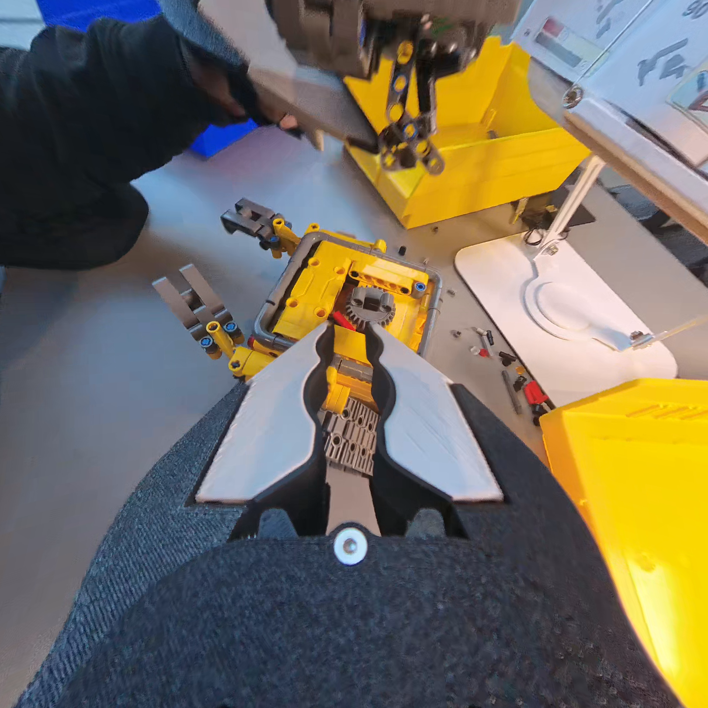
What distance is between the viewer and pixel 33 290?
27.4 cm

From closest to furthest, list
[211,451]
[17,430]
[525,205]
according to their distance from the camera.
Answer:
[211,451]
[17,430]
[525,205]

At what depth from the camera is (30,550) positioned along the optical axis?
19.2 centimetres

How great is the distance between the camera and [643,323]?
336mm

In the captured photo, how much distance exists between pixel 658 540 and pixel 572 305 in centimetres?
22.0

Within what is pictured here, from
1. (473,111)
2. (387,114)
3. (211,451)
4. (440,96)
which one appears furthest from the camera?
(473,111)

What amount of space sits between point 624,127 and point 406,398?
24.1cm

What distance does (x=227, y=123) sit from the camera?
0.230 metres

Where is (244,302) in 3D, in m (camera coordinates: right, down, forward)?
(-0.109, -0.051, 0.294)

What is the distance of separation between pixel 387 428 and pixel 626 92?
0.269 m

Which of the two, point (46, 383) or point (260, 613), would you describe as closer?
point (260, 613)

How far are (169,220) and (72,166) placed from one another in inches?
3.86

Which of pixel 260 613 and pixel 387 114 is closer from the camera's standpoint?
pixel 260 613

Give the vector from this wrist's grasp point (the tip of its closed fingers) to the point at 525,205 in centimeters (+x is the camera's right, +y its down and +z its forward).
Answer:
(23.6, -19.0, 25.6)

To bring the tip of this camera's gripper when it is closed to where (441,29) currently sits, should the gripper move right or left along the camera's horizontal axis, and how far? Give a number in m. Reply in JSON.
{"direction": "right", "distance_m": 0.025}

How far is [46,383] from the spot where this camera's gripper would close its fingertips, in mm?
264

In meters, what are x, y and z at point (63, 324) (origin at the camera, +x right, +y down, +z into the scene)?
(-0.257, -0.026, 0.262)

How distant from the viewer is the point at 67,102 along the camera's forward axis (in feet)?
0.677

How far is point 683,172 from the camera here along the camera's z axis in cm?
17.1

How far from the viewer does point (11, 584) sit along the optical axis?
18.4 cm

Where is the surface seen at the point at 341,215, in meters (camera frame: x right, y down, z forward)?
(-0.016, -0.170, 0.366)

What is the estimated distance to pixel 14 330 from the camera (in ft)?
0.836

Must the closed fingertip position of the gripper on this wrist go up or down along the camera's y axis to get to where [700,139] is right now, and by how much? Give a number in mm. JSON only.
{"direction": "up", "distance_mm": 108}

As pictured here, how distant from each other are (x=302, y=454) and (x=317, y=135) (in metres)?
0.167

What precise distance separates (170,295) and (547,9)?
34.1 centimetres

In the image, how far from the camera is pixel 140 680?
3.8 centimetres
